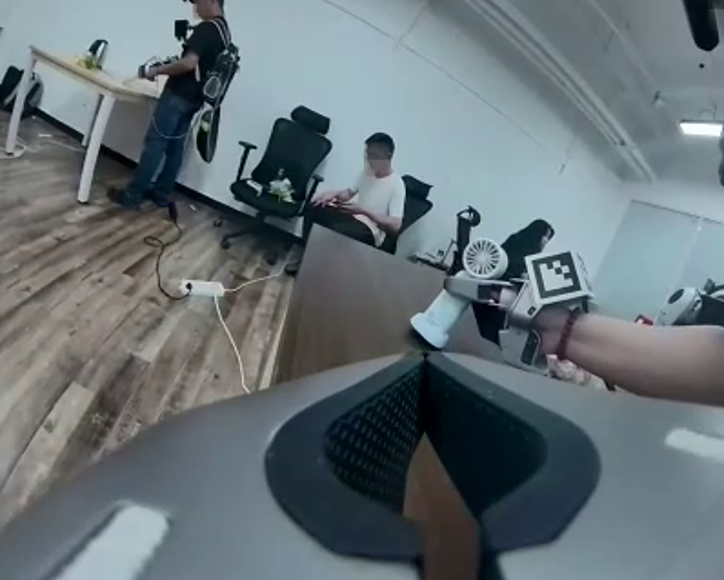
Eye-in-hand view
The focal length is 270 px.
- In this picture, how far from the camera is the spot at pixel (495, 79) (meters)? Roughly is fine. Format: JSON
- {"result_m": 2.0}
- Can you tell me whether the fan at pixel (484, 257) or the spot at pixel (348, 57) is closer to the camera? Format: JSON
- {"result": "fan at pixel (484, 257)"}
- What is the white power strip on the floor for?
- Plugging in electrical devices.
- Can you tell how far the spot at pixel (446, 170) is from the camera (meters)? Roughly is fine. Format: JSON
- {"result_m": 2.4}
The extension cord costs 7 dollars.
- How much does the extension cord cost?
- The extension cord costs 7 dollars.
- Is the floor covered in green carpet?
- No, the floor has a brown wood-plank look.
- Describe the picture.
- A tilted view of an office-like room with a wood-look floor shows a person standing at a table, another seated in a white shirt, and an arm wearing a device with a black-and-white marker.
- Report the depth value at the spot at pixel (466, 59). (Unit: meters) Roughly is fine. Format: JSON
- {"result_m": 1.9}
